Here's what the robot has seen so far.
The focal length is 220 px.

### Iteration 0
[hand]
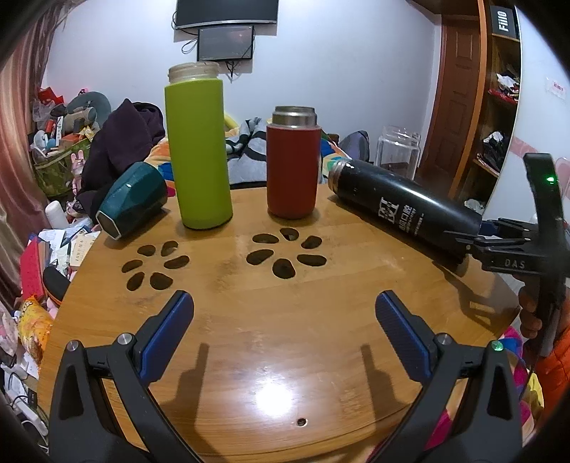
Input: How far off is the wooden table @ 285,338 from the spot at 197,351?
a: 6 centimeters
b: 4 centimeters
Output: a
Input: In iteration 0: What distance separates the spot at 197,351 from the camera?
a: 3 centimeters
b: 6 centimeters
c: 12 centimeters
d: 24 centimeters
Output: c

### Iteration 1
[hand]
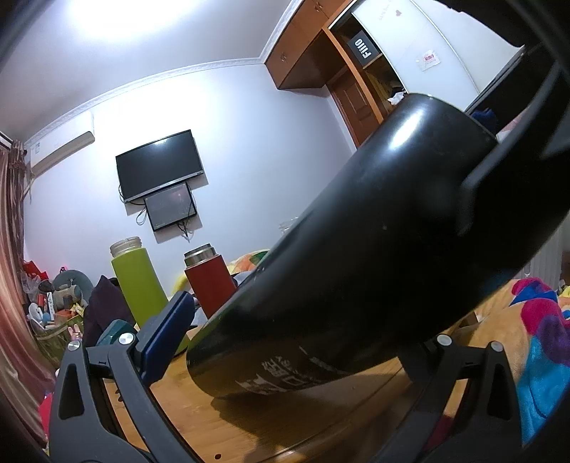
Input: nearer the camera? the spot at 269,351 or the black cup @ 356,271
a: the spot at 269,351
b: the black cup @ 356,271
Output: b
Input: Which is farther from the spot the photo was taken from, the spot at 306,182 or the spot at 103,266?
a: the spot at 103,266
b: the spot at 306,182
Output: b
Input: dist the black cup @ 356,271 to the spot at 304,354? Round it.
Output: 4 centimeters
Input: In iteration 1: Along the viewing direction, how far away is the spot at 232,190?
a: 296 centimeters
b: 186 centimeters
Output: b
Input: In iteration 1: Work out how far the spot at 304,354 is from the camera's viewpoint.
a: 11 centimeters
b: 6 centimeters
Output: b
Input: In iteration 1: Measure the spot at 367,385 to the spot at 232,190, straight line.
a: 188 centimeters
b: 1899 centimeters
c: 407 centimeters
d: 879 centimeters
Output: a
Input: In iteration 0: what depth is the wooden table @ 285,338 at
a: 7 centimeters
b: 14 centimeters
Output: b
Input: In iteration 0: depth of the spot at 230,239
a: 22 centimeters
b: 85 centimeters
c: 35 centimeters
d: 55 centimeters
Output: a
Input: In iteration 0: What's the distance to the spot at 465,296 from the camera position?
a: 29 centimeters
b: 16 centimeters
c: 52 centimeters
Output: b
